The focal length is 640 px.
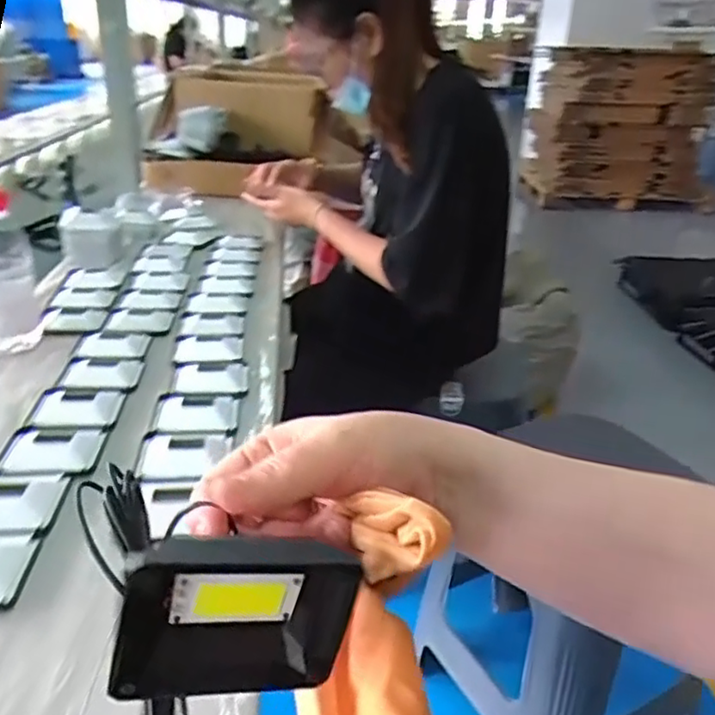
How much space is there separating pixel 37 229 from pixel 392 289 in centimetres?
63.8

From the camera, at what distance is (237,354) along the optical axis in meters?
0.725

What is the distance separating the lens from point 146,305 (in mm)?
809

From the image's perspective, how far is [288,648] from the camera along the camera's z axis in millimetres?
245

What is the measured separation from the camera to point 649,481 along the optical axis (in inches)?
13.10

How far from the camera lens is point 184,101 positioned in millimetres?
1453

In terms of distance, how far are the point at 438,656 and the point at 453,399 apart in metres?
0.444

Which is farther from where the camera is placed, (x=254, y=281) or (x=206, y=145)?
(x=206, y=145)

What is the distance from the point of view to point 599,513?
0.309m

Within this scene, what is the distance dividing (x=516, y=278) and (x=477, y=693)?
122.7cm

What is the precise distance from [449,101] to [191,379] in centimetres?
52.8

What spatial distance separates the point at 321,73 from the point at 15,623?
828 millimetres

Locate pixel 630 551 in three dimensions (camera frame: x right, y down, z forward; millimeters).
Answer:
(128, 91, 300)

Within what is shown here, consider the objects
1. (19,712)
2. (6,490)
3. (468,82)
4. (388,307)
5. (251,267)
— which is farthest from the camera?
(388,307)

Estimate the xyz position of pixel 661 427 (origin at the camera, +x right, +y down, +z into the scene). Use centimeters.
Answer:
(107.8, 24.7, 226.5)

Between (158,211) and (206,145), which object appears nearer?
(158,211)

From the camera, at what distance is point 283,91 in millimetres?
1336

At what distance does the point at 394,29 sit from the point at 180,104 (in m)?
0.780

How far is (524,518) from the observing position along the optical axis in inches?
11.86

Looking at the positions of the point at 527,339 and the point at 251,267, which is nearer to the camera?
the point at 251,267

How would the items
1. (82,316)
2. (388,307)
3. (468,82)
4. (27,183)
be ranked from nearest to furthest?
(82,316), (468,82), (388,307), (27,183)

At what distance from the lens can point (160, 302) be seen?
32.37 inches

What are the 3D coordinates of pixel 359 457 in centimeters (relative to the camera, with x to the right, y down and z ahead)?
(0.1, 4.2, 27.0)
